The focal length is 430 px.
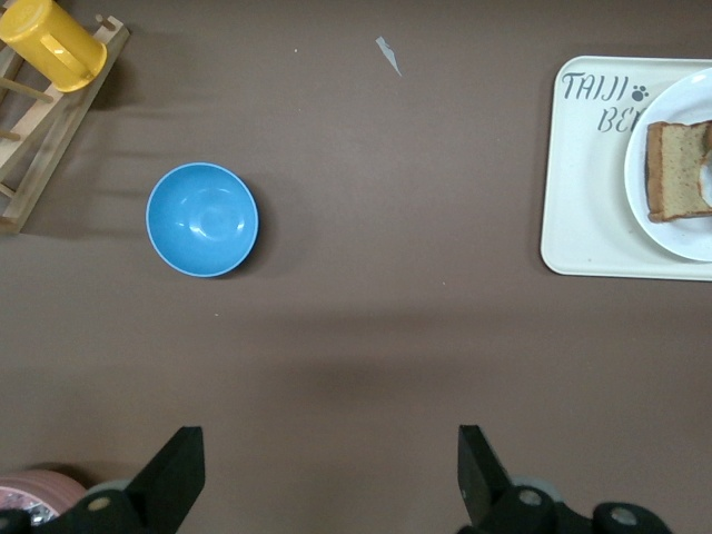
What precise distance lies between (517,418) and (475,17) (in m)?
0.52

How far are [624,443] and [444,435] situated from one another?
23.7 cm

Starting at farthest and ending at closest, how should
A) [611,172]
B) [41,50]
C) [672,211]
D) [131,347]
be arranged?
[131,347] > [611,172] > [672,211] > [41,50]

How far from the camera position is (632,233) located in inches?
21.42

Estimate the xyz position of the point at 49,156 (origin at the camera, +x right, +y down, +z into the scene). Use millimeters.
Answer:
(-395, -148, 544)

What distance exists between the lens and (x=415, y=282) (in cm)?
55.9

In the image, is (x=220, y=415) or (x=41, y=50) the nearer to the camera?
(x=41, y=50)

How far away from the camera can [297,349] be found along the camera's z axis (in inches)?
22.57

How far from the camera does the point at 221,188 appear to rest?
1.764 feet

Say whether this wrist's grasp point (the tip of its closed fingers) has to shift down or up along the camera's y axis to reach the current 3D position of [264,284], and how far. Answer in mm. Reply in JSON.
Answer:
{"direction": "up", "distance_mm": 46}

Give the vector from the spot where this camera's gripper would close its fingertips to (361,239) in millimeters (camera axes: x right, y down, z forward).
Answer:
(12, -104, 392)

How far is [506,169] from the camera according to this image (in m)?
0.54

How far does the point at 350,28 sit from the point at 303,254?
0.29m

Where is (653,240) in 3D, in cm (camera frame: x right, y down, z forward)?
(37.5, -4.0, 54.5)

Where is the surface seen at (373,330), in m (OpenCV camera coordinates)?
(0.018, 0.077, 0.567)

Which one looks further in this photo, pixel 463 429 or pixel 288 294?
pixel 288 294

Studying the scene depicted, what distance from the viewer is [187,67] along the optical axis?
0.54 m

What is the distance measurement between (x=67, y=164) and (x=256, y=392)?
39.1 centimetres

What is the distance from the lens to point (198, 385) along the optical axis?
1.915 ft

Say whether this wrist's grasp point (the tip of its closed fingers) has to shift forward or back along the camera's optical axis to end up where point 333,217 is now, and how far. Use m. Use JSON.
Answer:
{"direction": "forward", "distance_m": 0.390}

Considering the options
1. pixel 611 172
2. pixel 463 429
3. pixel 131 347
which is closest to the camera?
pixel 463 429

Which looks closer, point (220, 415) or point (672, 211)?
point (672, 211)

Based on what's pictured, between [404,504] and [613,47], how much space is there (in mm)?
649

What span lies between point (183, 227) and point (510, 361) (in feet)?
1.50

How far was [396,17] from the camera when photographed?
1.733ft

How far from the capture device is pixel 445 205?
1.797 feet

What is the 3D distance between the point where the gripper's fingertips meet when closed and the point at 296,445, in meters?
0.46
